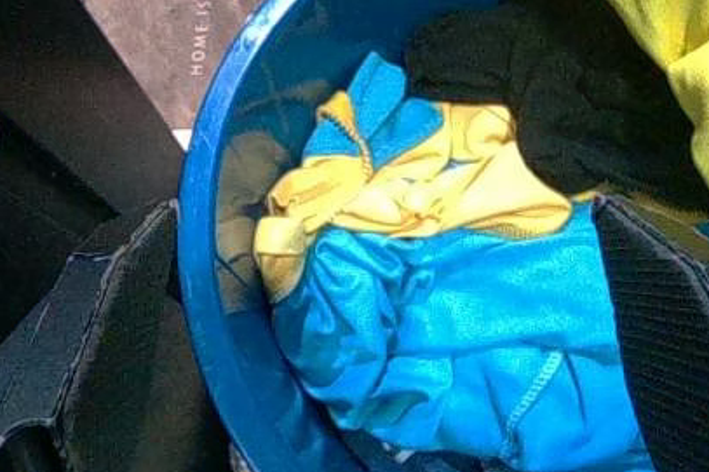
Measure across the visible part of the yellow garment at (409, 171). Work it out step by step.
True size: about 12.7 cm
Edges: (267, 206), (516, 145)
Apparent size = sqrt((516 - 267)^2 + (206 - 145)^2) = 256 px
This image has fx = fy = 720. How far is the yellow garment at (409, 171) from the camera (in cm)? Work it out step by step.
Distance = focal length * true size / apparent size = 720 * 12.7 / 256 = 35.7 cm
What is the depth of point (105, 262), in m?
0.089
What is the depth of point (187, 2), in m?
0.935
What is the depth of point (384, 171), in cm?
37.9
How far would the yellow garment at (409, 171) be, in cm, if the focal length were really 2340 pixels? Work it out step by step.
Distance = focal length * true size / apparent size = 2340 * 12.7 / 256 = 116.1 cm
